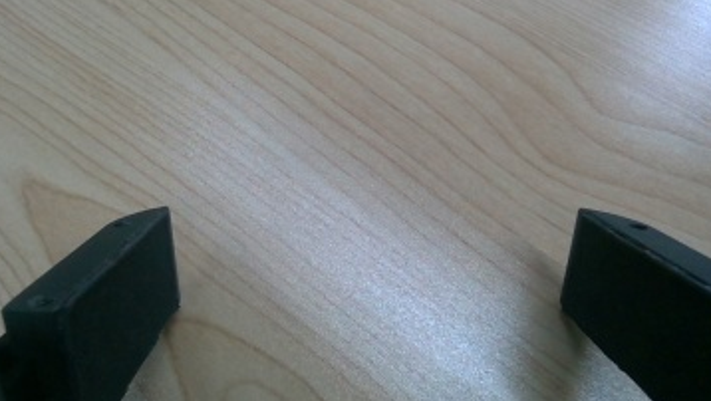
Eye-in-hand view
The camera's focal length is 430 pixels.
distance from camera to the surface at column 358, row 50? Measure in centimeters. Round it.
13

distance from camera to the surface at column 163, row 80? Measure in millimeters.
126

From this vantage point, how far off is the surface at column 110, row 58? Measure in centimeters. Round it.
13

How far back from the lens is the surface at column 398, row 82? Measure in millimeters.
129

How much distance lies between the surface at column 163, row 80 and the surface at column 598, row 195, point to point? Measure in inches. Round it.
5

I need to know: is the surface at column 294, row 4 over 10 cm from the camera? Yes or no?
yes

